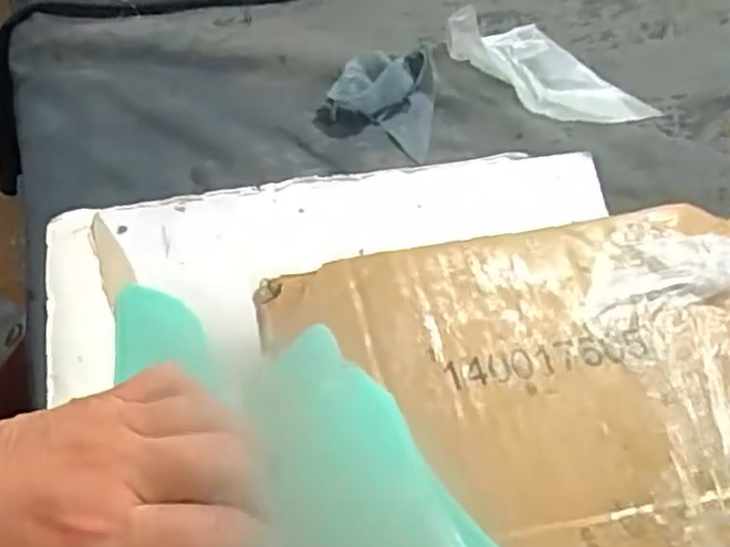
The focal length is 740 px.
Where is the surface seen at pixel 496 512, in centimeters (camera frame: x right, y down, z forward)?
(5.2, 9.9, 32.9)

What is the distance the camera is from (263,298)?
0.366 metres

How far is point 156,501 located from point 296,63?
0.286m

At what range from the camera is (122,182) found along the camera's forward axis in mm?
391

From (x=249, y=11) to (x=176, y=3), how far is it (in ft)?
0.155

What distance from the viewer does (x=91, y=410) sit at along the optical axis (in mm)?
274

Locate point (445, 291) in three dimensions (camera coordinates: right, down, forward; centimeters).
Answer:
(3.6, 0.8, 37.3)

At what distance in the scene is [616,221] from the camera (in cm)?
40.3

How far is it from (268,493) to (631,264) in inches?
8.79

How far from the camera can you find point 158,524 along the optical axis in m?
0.242

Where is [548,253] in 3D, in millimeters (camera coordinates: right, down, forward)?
(89, -11, 391)

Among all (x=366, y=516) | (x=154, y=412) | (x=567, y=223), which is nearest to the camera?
(x=154, y=412)

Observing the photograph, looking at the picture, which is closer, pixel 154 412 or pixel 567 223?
pixel 154 412

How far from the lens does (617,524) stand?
331 mm

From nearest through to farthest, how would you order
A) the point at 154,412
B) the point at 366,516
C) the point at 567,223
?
1. the point at 154,412
2. the point at 366,516
3. the point at 567,223

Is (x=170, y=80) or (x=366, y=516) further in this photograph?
(x=170, y=80)

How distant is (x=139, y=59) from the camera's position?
432mm

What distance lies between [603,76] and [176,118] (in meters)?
0.259

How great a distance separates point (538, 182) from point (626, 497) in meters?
0.167

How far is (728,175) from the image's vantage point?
1.453 feet

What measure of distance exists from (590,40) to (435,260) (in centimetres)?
20.8

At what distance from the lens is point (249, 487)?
255 mm
